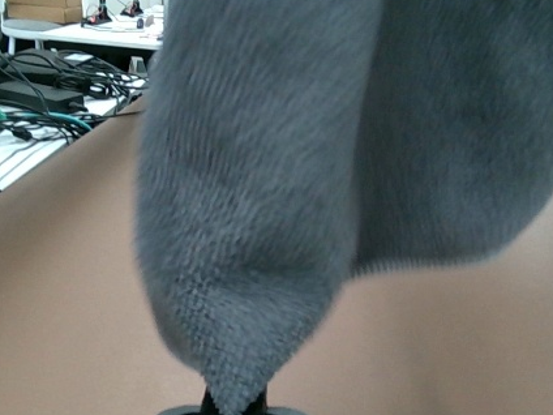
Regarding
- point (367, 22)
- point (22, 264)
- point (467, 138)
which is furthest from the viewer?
point (22, 264)

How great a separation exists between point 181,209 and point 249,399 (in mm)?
51

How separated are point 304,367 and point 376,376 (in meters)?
0.060

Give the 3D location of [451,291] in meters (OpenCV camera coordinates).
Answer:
(0.189, 0.090, 0.547)

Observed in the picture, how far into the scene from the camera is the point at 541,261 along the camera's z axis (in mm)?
623

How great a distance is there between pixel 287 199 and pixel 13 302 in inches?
16.86

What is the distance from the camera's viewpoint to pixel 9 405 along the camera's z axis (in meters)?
0.362

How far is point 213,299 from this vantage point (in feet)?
0.420

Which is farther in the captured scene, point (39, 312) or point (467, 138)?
point (39, 312)

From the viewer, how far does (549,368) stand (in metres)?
0.450

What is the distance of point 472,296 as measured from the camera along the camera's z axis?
21.29 inches

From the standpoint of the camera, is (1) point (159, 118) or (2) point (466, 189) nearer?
(1) point (159, 118)

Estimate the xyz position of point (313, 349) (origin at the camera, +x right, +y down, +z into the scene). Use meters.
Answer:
(0.032, 0.123, 0.445)

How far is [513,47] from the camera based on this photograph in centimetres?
12.3

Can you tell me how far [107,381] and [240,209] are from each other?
323mm

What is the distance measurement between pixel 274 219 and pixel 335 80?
36 mm

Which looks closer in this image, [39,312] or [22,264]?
[39,312]

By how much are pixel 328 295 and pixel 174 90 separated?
2.62 inches

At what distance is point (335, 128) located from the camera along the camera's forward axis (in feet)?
0.392

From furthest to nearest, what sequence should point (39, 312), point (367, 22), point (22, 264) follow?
point (22, 264) → point (39, 312) → point (367, 22)

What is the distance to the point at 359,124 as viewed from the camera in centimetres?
12.7

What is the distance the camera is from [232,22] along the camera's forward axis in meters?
0.105

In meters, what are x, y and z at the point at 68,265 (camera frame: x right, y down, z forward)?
(-0.217, 0.060, 0.524)
